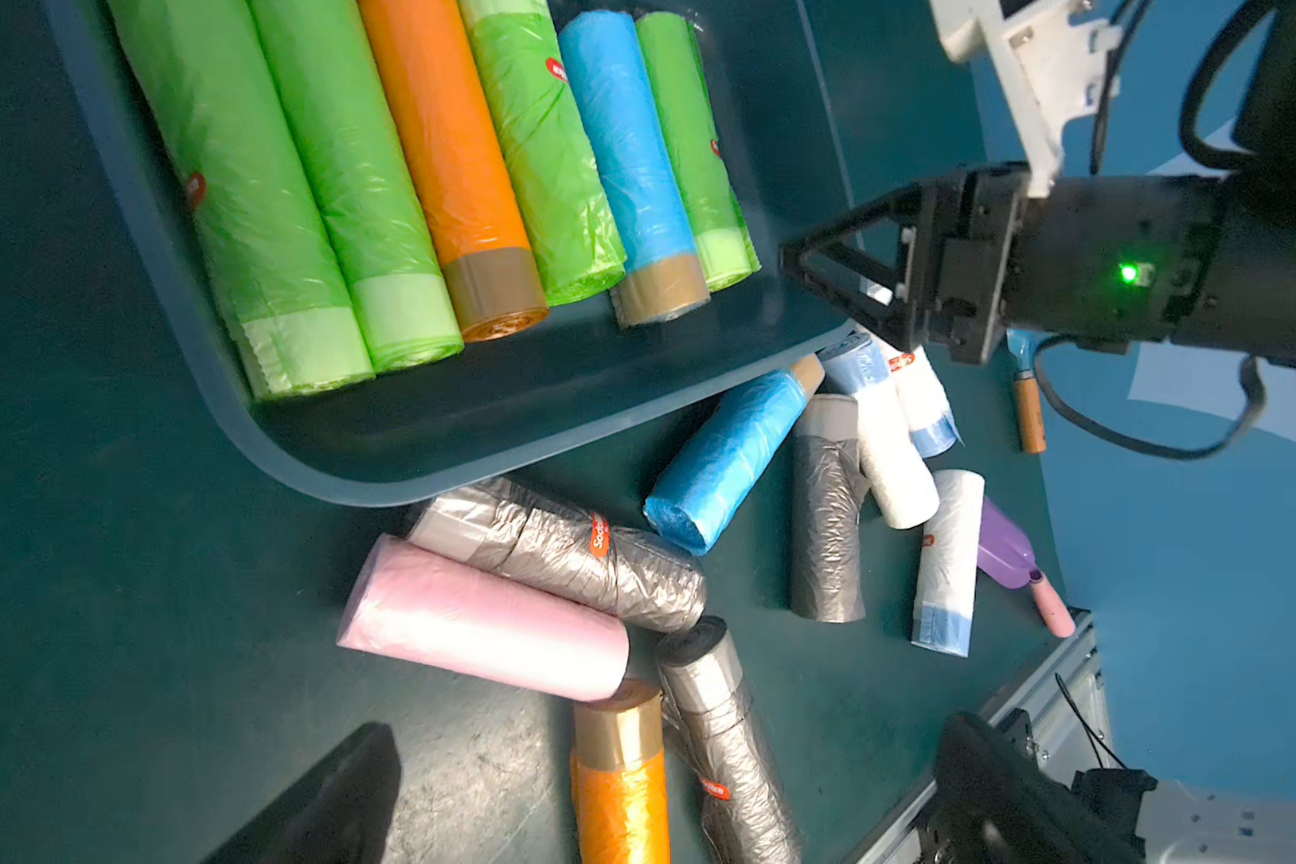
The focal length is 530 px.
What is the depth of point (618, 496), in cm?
31.3
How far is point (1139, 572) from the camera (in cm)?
60.6
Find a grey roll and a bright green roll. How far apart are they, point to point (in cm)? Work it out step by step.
Grey roll: at (490, 523), depth: about 23.0 cm
Bright green roll: at (548, 155), depth: about 24.9 cm
Difference in the image plane: about 15.9 cm
Depth difference = 24.9 - 23.0 = 1.9 cm
Straight-line distance = sqrt(difference in the image plane^2 + depth difference^2) = sqrt(15.9^2 + 1.9^2) = 16.0 cm
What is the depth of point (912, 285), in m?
0.219
